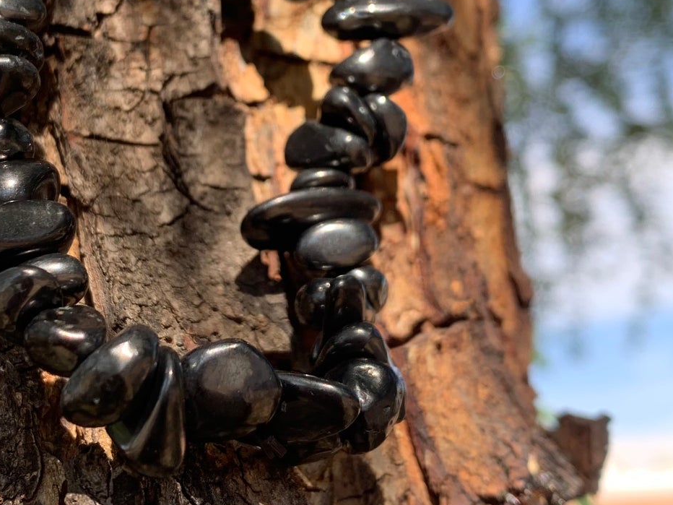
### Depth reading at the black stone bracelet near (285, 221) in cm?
14.6 cm

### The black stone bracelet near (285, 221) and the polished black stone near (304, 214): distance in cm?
0.2 cm

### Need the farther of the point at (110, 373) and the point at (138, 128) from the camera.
the point at (138, 128)

